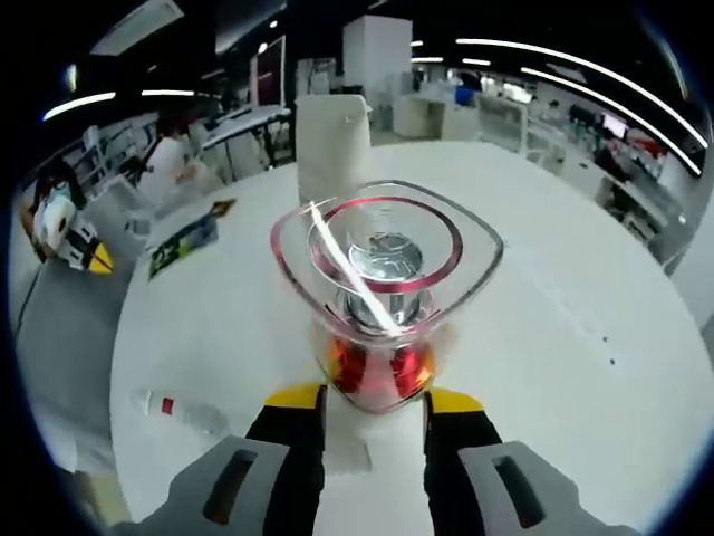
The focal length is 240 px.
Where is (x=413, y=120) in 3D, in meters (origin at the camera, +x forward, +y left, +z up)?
(2.837, -0.609, 2.317)

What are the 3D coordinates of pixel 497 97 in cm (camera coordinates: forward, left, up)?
(108.7, -86.0, 124.5)

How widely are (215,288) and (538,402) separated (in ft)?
1.224

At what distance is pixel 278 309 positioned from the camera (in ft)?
0.752

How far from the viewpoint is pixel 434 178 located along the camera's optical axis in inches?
17.53

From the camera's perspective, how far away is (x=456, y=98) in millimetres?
2047

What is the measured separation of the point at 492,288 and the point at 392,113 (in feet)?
12.627

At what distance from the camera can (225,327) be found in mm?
212

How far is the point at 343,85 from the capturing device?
3.058 m

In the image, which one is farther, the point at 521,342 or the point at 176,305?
the point at 176,305

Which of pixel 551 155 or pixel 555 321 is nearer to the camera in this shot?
pixel 555 321

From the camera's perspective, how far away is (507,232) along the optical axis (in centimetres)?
32.2

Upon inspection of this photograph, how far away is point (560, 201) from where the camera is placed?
0.430m

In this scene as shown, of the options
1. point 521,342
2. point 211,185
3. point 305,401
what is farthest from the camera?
point 211,185

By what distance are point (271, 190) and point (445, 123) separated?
2692 mm

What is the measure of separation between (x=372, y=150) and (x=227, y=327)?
56.4 cm

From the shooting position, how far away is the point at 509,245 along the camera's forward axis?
0.301 meters

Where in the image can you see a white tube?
(331, 144)

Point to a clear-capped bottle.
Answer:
[384,280]
